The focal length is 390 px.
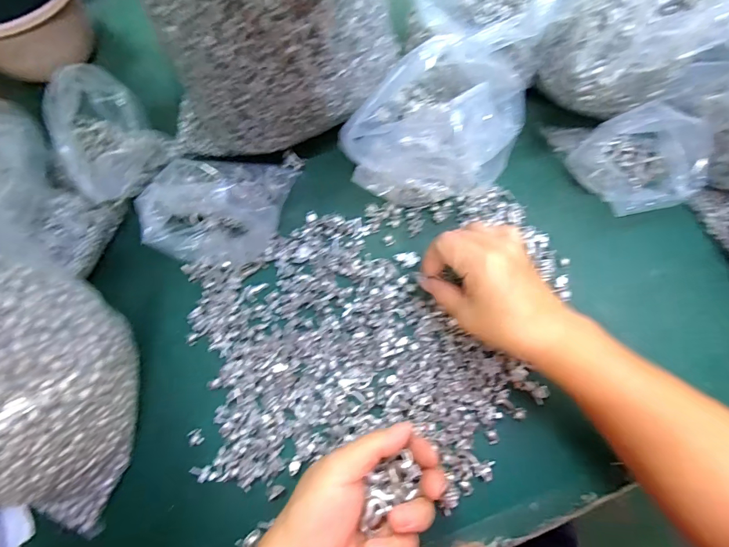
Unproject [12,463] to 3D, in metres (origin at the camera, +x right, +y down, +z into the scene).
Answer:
(-0.209, 0.113, 0.231)

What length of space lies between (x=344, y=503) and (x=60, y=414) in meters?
0.178

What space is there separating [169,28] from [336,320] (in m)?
0.260

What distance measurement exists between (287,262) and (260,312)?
5.4 centimetres

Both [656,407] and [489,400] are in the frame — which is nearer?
[656,407]

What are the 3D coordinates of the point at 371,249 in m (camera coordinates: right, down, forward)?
(0.007, -0.024, 0.387)

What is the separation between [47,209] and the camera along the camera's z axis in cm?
33.6

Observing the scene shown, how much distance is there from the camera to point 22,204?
1.052ft

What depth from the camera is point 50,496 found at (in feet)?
0.923

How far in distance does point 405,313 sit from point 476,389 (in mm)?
90

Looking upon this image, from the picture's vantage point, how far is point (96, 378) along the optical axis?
0.249 metres

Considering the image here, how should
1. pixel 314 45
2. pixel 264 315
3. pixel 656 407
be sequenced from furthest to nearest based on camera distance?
pixel 264 315 → pixel 314 45 → pixel 656 407

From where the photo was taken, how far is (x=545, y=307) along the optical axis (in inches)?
10.88

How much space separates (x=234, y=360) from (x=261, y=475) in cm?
9.8

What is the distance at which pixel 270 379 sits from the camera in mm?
340

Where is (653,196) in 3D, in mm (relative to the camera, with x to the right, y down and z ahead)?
(271, -72, 366)

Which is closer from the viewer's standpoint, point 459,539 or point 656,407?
point 656,407

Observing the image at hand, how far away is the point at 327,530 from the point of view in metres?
0.219

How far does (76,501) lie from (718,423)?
1.497 feet

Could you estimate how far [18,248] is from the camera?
264mm

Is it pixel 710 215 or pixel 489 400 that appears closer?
pixel 489 400

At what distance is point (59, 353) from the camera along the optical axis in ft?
0.781

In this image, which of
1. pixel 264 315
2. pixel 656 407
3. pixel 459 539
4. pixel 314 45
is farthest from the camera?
pixel 264 315
